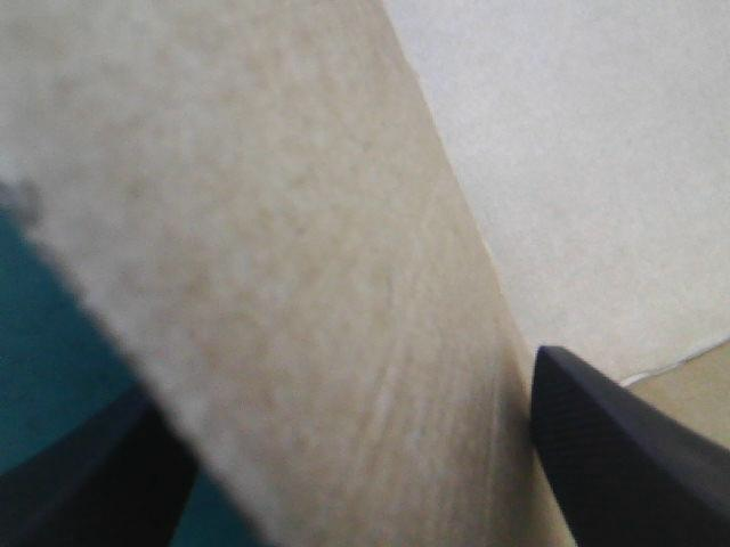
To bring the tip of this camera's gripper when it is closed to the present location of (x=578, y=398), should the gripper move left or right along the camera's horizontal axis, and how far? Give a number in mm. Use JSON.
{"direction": "right", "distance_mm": 35}

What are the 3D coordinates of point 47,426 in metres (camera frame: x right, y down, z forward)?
(-0.082, 0.048, 0.150)

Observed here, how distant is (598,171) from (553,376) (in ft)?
0.221

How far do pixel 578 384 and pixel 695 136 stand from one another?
90mm

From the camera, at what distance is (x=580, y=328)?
0.162 metres

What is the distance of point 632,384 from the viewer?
0.550 feet

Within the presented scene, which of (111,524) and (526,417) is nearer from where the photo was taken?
(111,524)

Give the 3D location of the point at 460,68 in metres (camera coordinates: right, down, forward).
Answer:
(0.024, -0.043, 0.138)

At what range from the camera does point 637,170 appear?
0.151 meters

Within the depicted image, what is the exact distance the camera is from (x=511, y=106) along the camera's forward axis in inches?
5.60

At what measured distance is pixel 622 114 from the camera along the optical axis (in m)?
0.146

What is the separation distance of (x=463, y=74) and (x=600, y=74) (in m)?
0.035

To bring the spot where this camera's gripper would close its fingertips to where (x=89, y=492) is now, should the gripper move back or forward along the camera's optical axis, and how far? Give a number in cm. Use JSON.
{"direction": "back", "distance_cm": 4.6}

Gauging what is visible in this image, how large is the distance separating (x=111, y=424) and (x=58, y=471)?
13mm

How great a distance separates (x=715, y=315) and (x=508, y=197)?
7.4 centimetres

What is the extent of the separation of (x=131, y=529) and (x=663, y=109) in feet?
0.492

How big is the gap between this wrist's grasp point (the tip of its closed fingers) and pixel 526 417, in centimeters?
3.8

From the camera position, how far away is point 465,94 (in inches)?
5.52

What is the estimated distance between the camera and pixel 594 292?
0.523 ft

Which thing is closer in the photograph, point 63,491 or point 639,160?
point 63,491

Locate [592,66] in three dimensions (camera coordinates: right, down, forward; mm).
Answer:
(58, -45, 142)

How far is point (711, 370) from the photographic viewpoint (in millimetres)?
168

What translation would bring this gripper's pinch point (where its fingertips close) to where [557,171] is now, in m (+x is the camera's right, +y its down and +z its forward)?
(0.050, -0.051, 0.028)

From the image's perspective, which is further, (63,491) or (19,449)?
(19,449)

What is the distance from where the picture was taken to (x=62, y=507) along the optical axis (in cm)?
6.8
